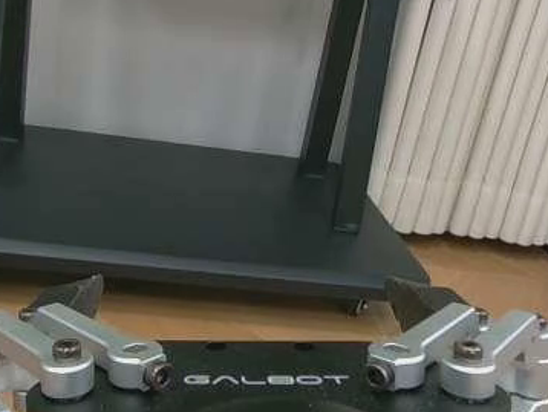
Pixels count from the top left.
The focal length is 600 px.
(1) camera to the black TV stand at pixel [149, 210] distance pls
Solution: 82.6 cm
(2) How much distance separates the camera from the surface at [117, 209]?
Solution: 81.1 cm
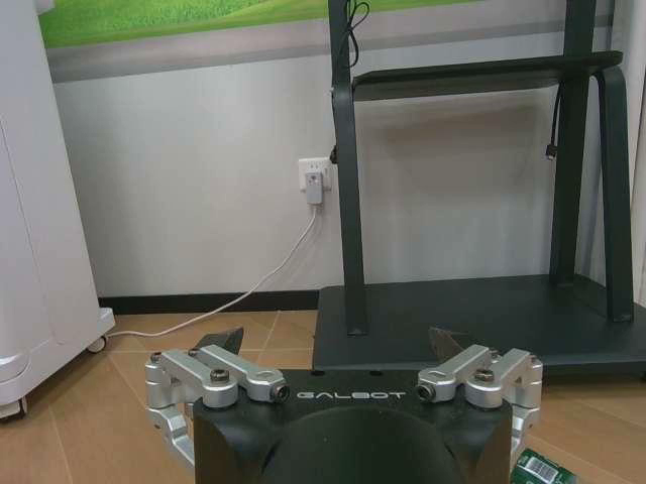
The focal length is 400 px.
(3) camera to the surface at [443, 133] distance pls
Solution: 102.2 cm
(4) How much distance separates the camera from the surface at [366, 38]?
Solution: 98.6 cm
